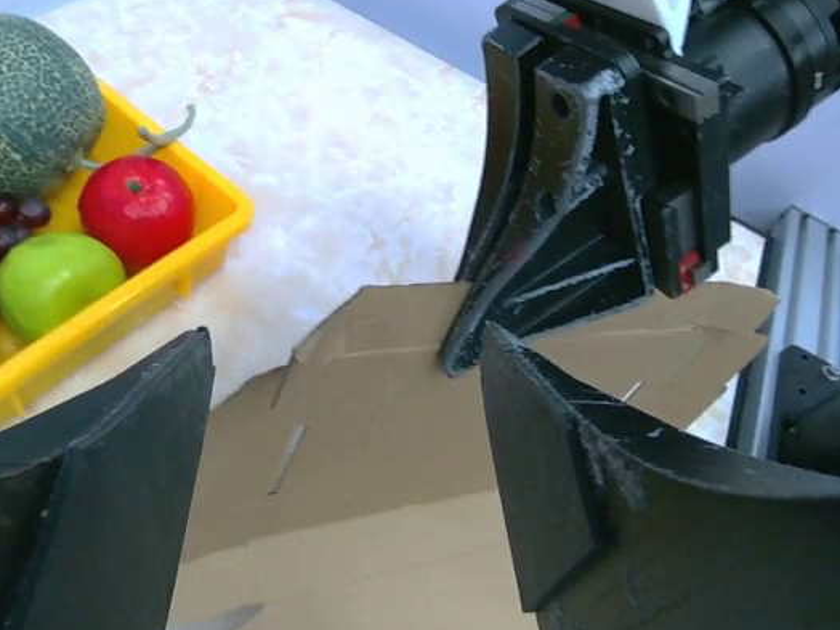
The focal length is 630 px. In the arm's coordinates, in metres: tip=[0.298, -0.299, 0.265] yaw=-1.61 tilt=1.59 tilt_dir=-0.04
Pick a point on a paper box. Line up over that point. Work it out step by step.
Paper box: at (302, 480)
Where the gripper would land: (263, 585)
Offset right in the image ≈ 0.007 m
Offset up in the image ≈ 0.019 m
Image right, in the arm's axes = (cos(yaw), sin(yaw)) = (cos(-1.61), sin(-1.61)) = (-0.039, -0.999)
Image up, in the arm's axes = (-sin(yaw), cos(yaw)) = (0.999, -0.039)
Move = offset right * image right + offset up * image up = 0.007 * (-0.039, -0.999) + 0.019 * (0.999, -0.039) = (0.019, -0.008) m
New position = tip + move = (0.298, -0.299) + (0.019, -0.008) = (0.317, -0.307) m
Distance to move = sqrt(0.019^2 + (-0.008)^2) = 0.021 m
Lined up before the move (within 0.02 m)? 0.021 >= 0.02, so no
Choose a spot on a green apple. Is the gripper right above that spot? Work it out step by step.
Green apple: at (52, 274)
Where the gripper would land: (263, 585)
Offset right in the image ≈ -0.137 m
Offset up in the image ≈ 0.143 m
Image right, in the arm's axes = (cos(yaw), sin(yaw)) = (cos(-1.61), sin(-1.61)) = (-0.039, -0.999)
Image up, in the arm's axes = (-sin(yaw), cos(yaw)) = (0.999, -0.039)
Move = offset right * image right + offset up * image up = -0.137 * (-0.039, -0.999) + 0.143 * (0.999, -0.039) = (0.148, 0.131) m
New position = tip + move = (0.298, -0.299) + (0.148, 0.131) = (0.446, -0.168) m
Distance to move = sqrt(0.148^2 + 0.131^2) = 0.198 m
Lined up (within 0.02 m)? 0.198 >= 0.02, so no
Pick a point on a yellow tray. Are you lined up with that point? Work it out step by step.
Yellow tray: at (16, 374)
Where the gripper would land: (263, 585)
Offset right in the image ≈ -0.136 m
Offset up in the image ≈ 0.081 m
Image right, in the arm's axes = (cos(yaw), sin(yaw)) = (cos(-1.61), sin(-1.61)) = (-0.039, -0.999)
Image up, in the arm's axes = (-sin(yaw), cos(yaw)) = (0.999, -0.039)
Move = offset right * image right + offset up * image up = -0.136 * (-0.039, -0.999) + 0.081 * (0.999, -0.039) = (0.086, 0.133) m
New position = tip + move = (0.298, -0.299) + (0.086, 0.133) = (0.384, -0.166) m
Distance to move = sqrt(0.086^2 + 0.133^2) = 0.158 m
Lined up (within 0.02 m)? 0.158 >= 0.02, so no
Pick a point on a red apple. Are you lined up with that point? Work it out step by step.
Red apple: at (133, 199)
Where the gripper would land: (263, 585)
Offset right in the image ≈ -0.104 m
Offset up in the image ≈ 0.205 m
Image right, in the arm's axes = (cos(yaw), sin(yaw)) = (cos(-1.61), sin(-1.61)) = (-0.039, -0.999)
Image up, in the arm's axes = (-sin(yaw), cos(yaw)) = (0.999, -0.039)
Move = offset right * image right + offset up * image up = -0.104 * (-0.039, -0.999) + 0.205 * (0.999, -0.039) = (0.209, 0.096) m
New position = tip + move = (0.298, -0.299) + (0.209, 0.096) = (0.507, -0.203) m
Distance to move = sqrt(0.209^2 + 0.096^2) = 0.230 m
Lined up (within 0.02 m)? 0.230 >= 0.02, so no
